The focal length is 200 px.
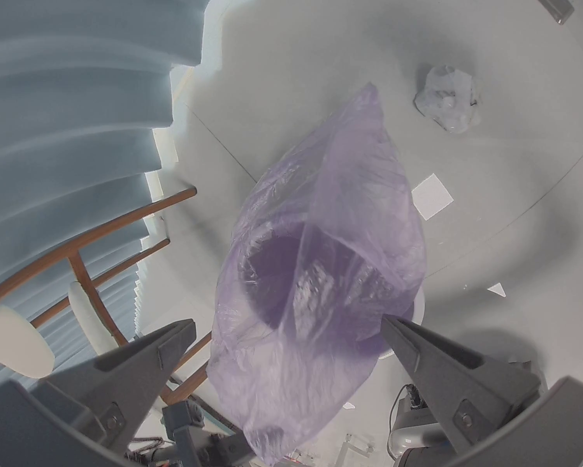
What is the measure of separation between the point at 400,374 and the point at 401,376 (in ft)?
0.05

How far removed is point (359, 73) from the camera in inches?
11.59

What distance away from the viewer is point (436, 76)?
203 millimetres

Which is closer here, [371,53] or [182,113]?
[371,53]

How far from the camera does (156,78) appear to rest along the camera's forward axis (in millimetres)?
387

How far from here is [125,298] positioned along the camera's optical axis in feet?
4.16

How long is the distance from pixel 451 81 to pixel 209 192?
0.62m

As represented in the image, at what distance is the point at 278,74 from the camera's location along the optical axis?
1.165 ft

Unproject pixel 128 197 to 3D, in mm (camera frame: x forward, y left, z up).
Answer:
(611, 606, 129)

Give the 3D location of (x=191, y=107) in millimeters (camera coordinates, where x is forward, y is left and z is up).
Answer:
(483, 291, 361)

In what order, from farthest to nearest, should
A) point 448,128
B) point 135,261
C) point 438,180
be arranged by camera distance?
1. point 135,261
2. point 438,180
3. point 448,128

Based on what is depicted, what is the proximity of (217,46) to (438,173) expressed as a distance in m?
0.59

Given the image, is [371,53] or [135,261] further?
[135,261]

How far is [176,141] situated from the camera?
55.5cm

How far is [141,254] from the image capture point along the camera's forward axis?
0.69 metres

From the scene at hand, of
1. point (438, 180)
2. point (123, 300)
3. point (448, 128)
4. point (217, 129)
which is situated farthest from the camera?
point (123, 300)

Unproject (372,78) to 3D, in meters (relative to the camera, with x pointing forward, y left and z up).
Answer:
(0.290, -0.147, 0.278)

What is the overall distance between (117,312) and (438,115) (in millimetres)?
2182

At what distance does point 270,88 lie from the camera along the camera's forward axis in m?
0.38

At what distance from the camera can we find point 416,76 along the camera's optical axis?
25.6 cm

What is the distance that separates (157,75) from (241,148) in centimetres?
32.9

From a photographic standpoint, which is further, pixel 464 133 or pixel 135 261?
pixel 135 261

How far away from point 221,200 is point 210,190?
48 mm
